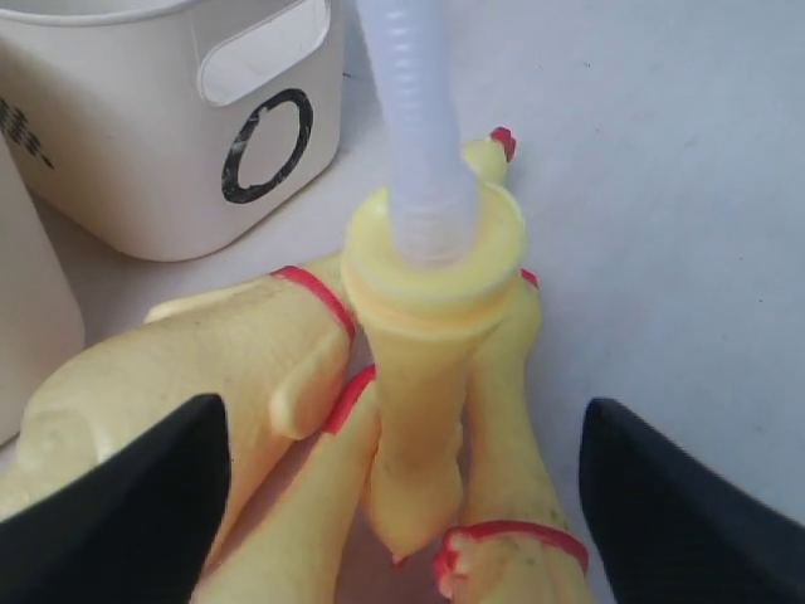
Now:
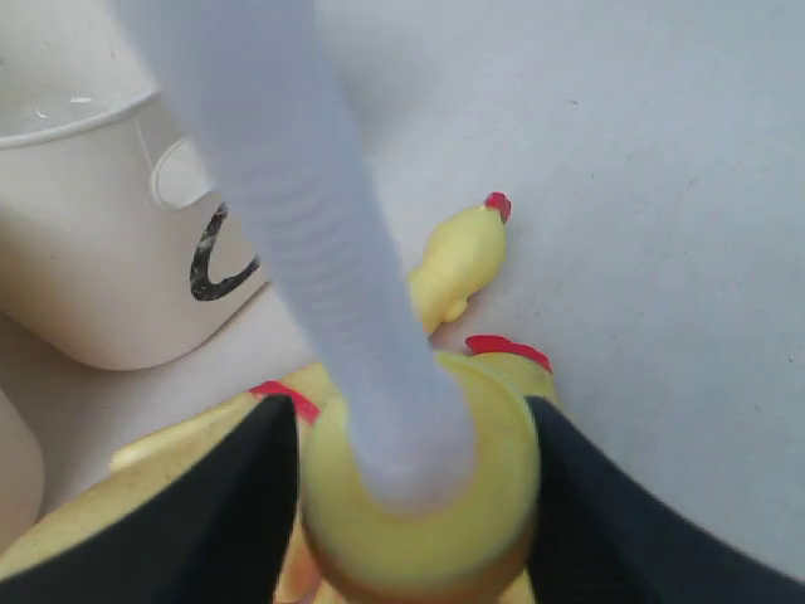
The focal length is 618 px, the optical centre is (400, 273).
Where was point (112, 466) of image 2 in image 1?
[148, 318]
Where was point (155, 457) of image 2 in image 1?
[186, 312]
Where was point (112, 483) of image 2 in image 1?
[150, 325]
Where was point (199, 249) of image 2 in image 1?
[231, 151]
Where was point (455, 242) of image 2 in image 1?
hidden
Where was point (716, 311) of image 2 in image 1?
[696, 256]
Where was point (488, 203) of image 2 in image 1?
[494, 135]
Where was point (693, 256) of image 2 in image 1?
[682, 208]
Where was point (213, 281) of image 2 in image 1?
[241, 185]
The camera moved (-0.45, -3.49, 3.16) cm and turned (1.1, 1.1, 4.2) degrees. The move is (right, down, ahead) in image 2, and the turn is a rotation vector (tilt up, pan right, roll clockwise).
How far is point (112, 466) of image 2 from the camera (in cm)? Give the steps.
In image 1: (148, 318)
Lens distortion: small
Without the rotation = (148, 318) rotated by (-1.1, -1.1, -4.2) degrees = (138, 349)
Parallax in y = 349 - 466 = -117 px
Pixels from centre = 349 - 273 = 76 px
Depth = (focal length * move down - pixels from centre * move ahead) / parallax = (618 * (-3.49) - 76 * 3.16) / (-117) = (-2156.82 - 240.16) / (-117) = -2396.98 / (-117) = 20.5 cm
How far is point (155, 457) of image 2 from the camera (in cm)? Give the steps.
In image 1: (186, 312)
Lens distortion: small
Without the rotation = (186, 312) rotated by (-1.1, -1.1, -4.2) degrees = (176, 340)
Parallax in y = 340 - 457 = -117 px
Pixels from centre = 340 - 273 = 67 px
Depth = (focal length * move down - pixels from centre * move ahead) / parallax = (618 * (-3.49) - 67 * 3.16) / (-117) = (-2156.82 - 211.72) / (-117) = -2368.54 / (-117) = 20.2 cm
